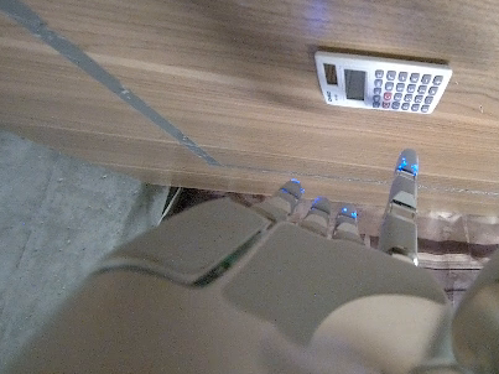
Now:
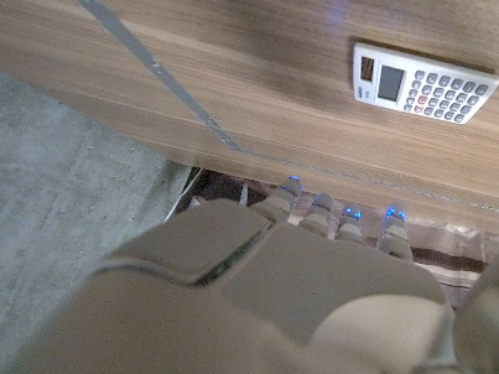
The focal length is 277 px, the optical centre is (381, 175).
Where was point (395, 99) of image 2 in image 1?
[363, 98]
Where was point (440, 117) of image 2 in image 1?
[407, 109]
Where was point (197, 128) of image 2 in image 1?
[172, 147]
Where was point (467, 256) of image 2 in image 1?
[452, 240]
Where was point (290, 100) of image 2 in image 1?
[262, 111]
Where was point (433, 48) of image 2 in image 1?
[388, 49]
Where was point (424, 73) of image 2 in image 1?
[383, 72]
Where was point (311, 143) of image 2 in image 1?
[288, 149]
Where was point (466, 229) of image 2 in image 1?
[448, 214]
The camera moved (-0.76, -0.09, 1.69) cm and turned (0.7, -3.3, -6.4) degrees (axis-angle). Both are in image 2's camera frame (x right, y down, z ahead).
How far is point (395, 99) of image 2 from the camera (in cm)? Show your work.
In image 1: (363, 98)
Lens distortion: small, but non-square pixels can throw off triangulation
Depth ≈ 18.7 cm
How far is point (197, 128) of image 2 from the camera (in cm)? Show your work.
In image 1: (172, 147)
Lens distortion: small
With the camera's turn undone = (172, 147) rotated by (-0.7, 3.3, 6.4) degrees = (200, 130)
Disparity in x = 200 - 197 = 3 px, too small to triangulate
Depth ≈ 36.3 cm
